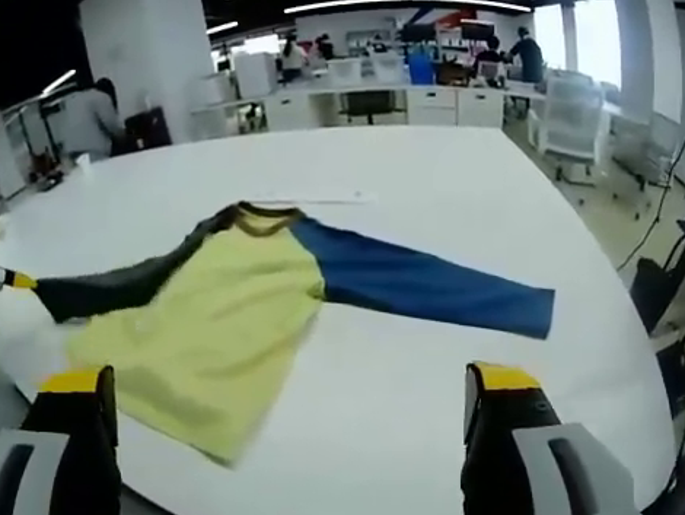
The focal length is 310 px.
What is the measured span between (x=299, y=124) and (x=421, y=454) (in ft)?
8.33

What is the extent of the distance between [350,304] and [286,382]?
13.2 cm

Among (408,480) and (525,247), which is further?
(525,247)

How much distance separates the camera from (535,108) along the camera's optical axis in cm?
178.4

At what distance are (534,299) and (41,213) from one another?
157.5 cm

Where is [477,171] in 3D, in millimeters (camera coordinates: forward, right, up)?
(690, 338, 201)

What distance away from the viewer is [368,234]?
51.4cm

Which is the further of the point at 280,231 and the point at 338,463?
the point at 280,231

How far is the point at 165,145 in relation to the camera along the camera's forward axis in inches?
97.41

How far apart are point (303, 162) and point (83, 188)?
100.5 centimetres

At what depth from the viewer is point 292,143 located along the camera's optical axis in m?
0.98

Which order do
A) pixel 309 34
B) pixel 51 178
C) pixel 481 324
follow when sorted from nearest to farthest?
pixel 481 324
pixel 51 178
pixel 309 34

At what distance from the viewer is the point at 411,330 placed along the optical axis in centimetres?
34.8

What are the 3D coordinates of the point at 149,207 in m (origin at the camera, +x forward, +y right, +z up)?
(0.693, -0.506, 0.127)

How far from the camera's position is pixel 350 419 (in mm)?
266

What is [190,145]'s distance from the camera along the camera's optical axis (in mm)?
1195

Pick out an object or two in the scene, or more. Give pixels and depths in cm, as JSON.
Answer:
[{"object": "tabletop", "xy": [413, 467], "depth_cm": 22.1}]

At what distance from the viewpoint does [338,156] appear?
83.5 cm
